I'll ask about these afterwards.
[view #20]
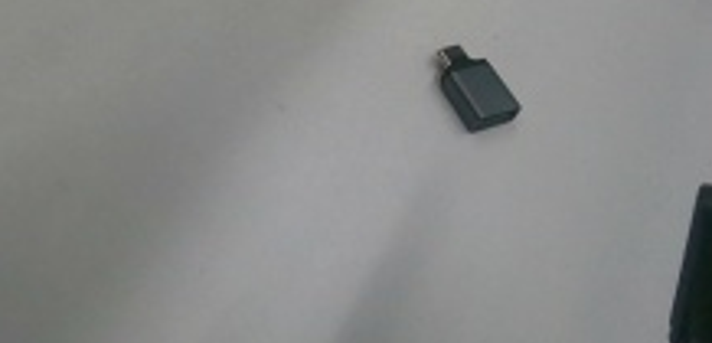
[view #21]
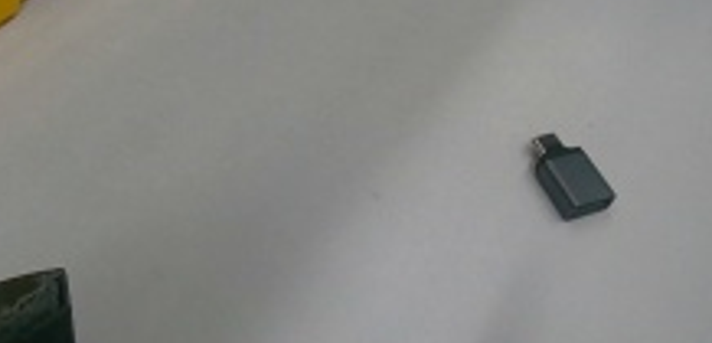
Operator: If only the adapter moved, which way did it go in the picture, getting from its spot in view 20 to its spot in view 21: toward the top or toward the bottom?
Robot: toward the bottom
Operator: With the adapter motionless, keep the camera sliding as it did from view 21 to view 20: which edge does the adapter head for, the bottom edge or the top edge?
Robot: the top edge
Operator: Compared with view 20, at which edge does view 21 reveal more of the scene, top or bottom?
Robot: top
